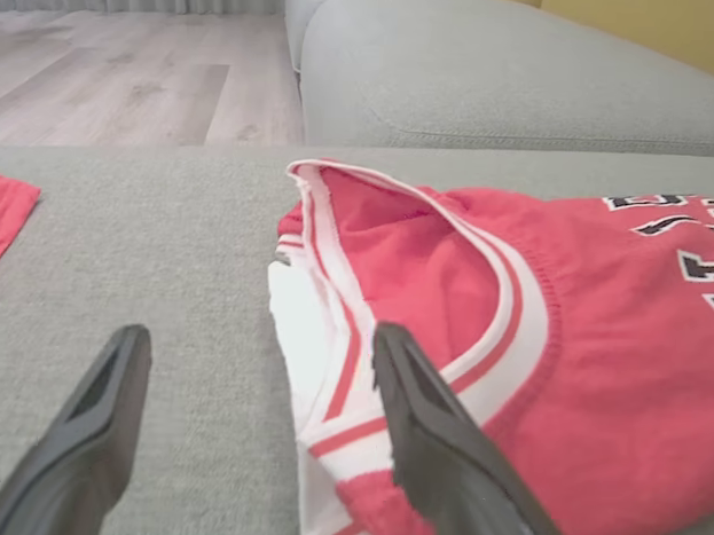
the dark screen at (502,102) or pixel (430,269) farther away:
Dark screen not visible.
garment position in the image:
(590,363)
